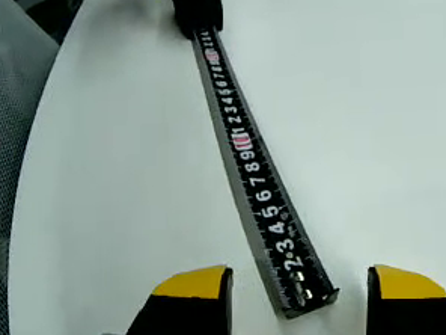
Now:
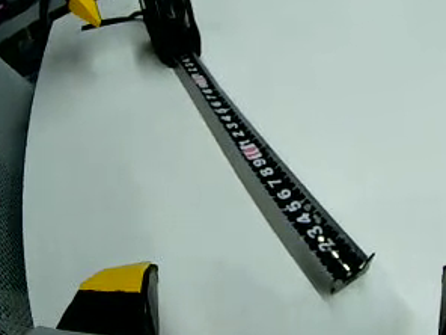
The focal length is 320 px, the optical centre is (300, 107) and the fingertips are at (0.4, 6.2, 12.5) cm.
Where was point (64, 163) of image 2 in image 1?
[68, 127]
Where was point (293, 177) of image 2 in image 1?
[277, 178]
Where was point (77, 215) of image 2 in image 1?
[69, 181]
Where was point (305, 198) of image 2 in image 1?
[284, 205]
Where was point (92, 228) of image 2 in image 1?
[81, 197]
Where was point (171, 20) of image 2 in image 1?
out of view
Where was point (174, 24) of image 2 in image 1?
out of view
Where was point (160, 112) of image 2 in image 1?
[169, 86]
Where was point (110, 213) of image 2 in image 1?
[99, 185]
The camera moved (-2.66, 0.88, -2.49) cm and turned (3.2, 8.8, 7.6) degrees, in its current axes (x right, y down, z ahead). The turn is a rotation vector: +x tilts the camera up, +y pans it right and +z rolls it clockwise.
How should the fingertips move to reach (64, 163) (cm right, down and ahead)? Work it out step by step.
Same point in image 1: (68, 127)
Lens distortion: large, but it has little effect on this depth
With the camera's turn undone = (68, 127) rotated by (-3.2, -8.8, -7.6) degrees = (-13, 188)
Parallax in x = -13 - 64 = -77 px
Pixels from centre = -13 - 300 = -313 px
Depth = (focal length * move right - pixels from centre * move ahead) / parallax = (320 * (-2.66) - (-313) * (-2.49)) / (-77) = (-851.2 - 779.37) / (-77) = -1630.57 / (-77) = 21.2 cm
Right of the camera: about -19.9 cm
Down from the camera: about 4.7 cm
From the fingertips = (right, down, depth) - fingertips = (-19.9, 4.7, 21.2) - (0.4, 6.2, 12.5) = (-20.3, -1.5, 8.7) cm
Would the fingertips close on that exact spot? no
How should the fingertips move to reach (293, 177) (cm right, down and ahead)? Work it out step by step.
Same point in image 1: (277, 178)
Lens distortion: small
With the camera's turn undone = (277, 178) rotated by (-3.2, -8.8, -7.6) degrees = (237, 205)
Parallax in x = 237 - 293 = -56 px
Pixels from centre = 237 - 300 = -63 px
Depth = (focal length * move right - pixels from centre * move ahead) / parallax = (320 * (-2.66) - (-63) * (-2.49)) / (-56) = (-851.2 - 156.87) / (-56) = -1008.07 / (-56) = 18.0 cm
Right of the camera = (x - centre x) * depth / focal length = (293 - 300) * 18.0 / 320 = -0.4 cm
Down from the camera = (y - centre y) * depth / focal length = (177 - 107) * 18.0 / 320 = 3.9 cm
From the fingertips = (right, down, depth) - fingertips = (-0.4, 3.9, 18.0) - (0.4, 6.2, 12.5) = (-0.8, -2.3, 5.5) cm
Would the fingertips close on that exact spot? no
